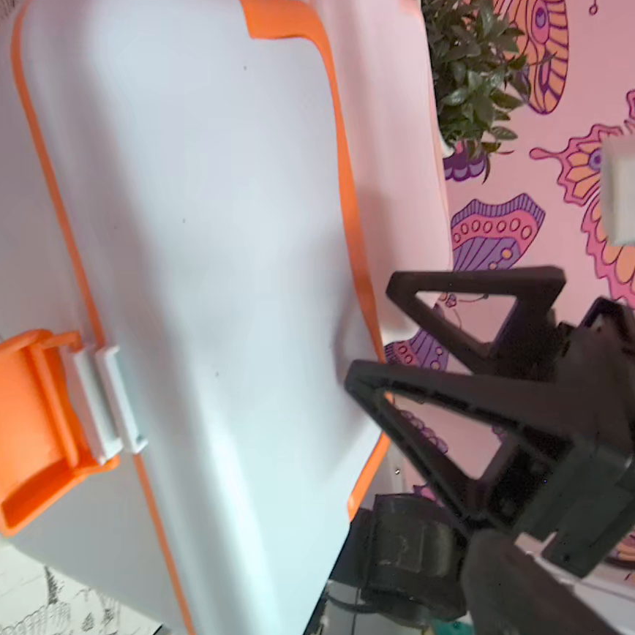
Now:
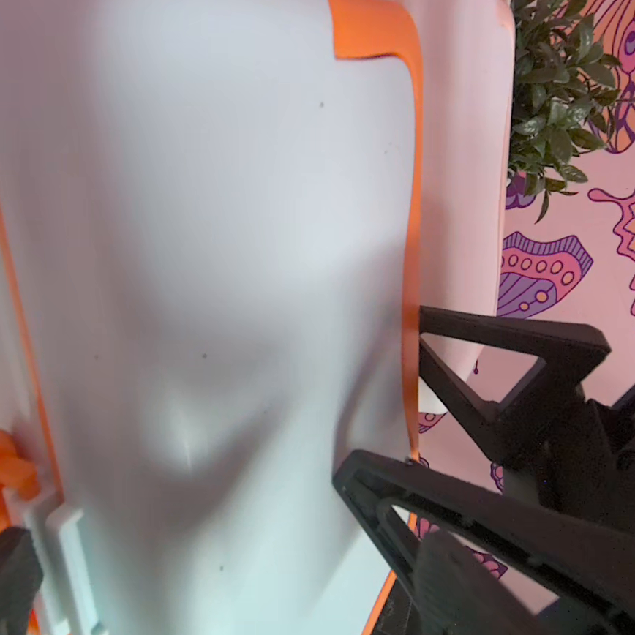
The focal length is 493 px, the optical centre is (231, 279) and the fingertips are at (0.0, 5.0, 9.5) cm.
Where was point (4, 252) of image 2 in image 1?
[47, 180]
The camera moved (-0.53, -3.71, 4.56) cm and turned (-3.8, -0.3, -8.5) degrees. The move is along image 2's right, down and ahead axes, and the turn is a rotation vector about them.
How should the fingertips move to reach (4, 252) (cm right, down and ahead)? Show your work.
Same point in image 1: (47, 180)
Lens distortion: small
Corrected for the turn = (47, 180) rotated by (3.8, 0.3, 8.5) degrees = (66, 119)
Parallax in y = 119 - 252 = -133 px
Pixels from centre = 119 - 279 = -160 px
Depth = (focal length × move down - pixels from centre × move ahead) / parallax = (493 × (-3.71) - (-160) × 4.56) / (-133) = (-1829.03 - (-729.6)) / (-133) = -1099.43 / (-133) = 8.3 cm
Right of the camera = (x - centre x) × depth / focal length = (4 - 231) × 8.3 / 493 = -3.8 cm
Down from the camera = (y - centre y) × depth / focal length = (252 - 279) × 8.3 / 493 = -0.5 cm
From the fingertips = (right, down, depth) - fingertips = (-3.8, -0.5, 8.3) - (0.0, 5.0, 9.5) = (-3.8, -5.5, -1.2) cm
Would closing now pinch that exact spot? no
